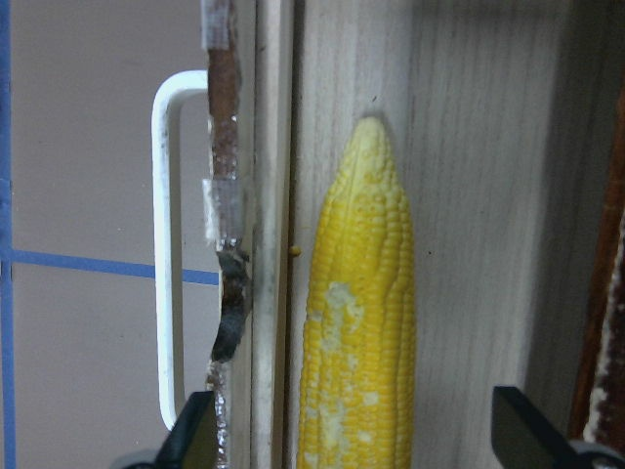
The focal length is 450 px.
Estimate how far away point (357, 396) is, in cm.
18.3
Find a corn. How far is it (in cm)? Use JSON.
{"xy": [356, 385], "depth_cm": 18.3}
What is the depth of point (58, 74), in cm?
33.1
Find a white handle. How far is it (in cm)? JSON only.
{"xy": [189, 83], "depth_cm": 18.2}
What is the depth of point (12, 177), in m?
0.346
